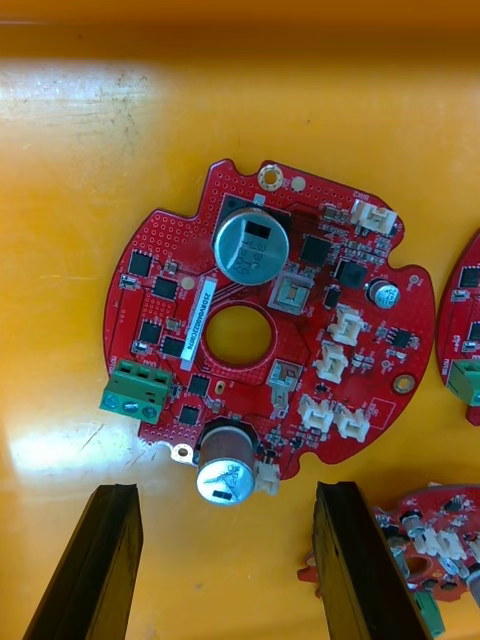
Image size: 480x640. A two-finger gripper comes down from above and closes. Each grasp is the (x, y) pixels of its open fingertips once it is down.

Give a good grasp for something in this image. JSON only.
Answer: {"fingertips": [[173, 239], [327, 245]]}

